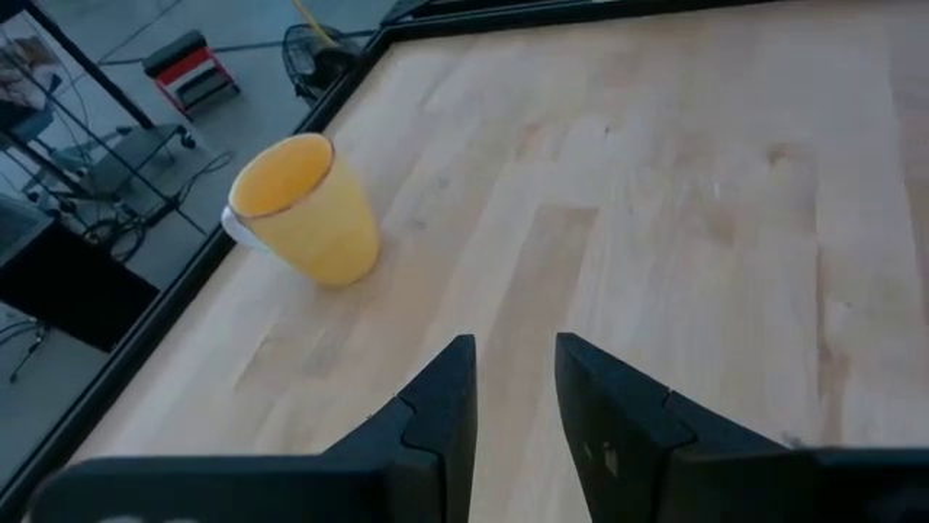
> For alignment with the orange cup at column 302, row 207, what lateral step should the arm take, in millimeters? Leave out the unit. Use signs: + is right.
-121
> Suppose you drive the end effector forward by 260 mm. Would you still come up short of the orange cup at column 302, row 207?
no
